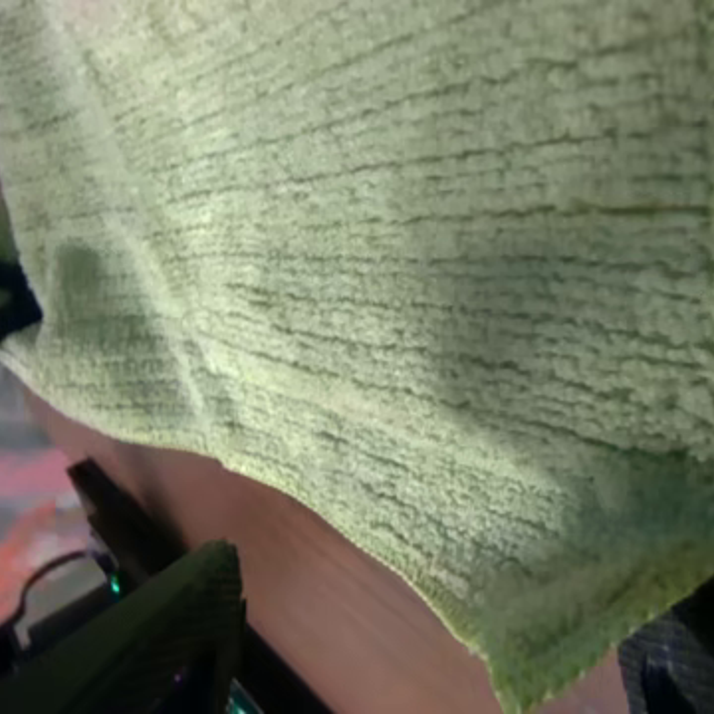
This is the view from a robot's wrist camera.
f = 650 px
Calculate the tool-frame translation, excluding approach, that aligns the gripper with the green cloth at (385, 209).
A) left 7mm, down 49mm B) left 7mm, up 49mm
B
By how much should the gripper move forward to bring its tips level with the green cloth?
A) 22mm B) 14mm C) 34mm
C
